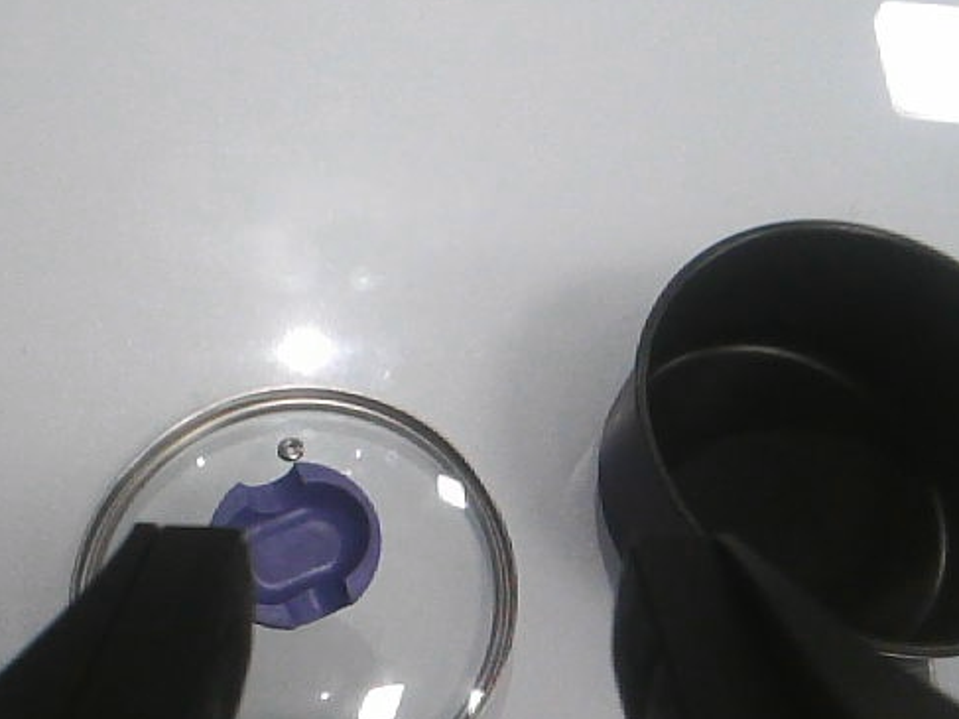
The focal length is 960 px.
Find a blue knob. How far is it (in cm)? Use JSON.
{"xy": [308, 522], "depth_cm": 35.1}
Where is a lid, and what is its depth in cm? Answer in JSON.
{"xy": [375, 530], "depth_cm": 34.5}
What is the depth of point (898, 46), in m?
0.576
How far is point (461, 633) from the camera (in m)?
0.387
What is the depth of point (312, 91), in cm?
51.7
